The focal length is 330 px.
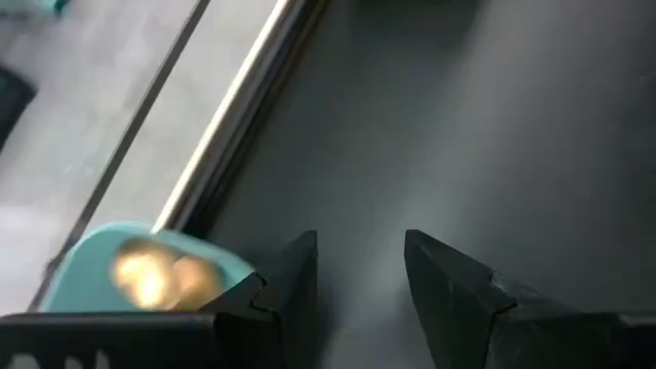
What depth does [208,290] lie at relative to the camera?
0.22 m

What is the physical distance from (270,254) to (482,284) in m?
0.20

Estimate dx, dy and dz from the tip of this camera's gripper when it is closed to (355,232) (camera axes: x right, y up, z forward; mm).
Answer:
(7, -12, 125)

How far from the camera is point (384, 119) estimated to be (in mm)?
252

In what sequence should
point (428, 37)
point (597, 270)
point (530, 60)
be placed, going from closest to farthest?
point (597, 270)
point (530, 60)
point (428, 37)

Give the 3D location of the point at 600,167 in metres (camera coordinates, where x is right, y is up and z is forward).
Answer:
(0.162, 0.012, 0.198)

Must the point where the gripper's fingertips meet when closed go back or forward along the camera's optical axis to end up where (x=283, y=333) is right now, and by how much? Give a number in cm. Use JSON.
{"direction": "back", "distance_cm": 4.9}

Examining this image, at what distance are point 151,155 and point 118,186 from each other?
21.6 centimetres

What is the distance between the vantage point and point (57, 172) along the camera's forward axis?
5.637 ft

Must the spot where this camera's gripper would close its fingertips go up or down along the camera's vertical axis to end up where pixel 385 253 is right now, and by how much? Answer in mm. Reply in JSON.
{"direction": "down", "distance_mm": 25}

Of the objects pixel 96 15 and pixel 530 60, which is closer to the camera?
pixel 530 60

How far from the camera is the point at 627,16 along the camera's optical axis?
8.56 inches

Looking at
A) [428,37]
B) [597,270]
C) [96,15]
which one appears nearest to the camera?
[597,270]

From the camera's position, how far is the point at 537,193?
20.4 centimetres

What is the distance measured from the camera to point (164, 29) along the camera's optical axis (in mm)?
1741

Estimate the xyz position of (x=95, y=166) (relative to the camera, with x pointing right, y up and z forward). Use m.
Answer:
(-1.162, 0.105, 1.624)

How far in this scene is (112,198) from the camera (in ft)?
4.97

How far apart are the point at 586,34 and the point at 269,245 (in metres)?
0.27

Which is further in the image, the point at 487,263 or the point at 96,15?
the point at 96,15

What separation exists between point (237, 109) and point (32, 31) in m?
2.88

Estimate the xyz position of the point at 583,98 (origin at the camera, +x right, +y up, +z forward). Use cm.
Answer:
(16.3, 5.7, 21.1)

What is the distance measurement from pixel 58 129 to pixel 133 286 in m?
2.15

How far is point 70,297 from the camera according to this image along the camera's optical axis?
0.20 meters

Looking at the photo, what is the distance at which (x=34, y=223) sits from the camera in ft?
5.49

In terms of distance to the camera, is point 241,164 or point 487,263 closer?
point 487,263

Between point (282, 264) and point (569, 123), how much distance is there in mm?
218

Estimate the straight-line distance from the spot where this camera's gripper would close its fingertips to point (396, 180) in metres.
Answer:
0.13
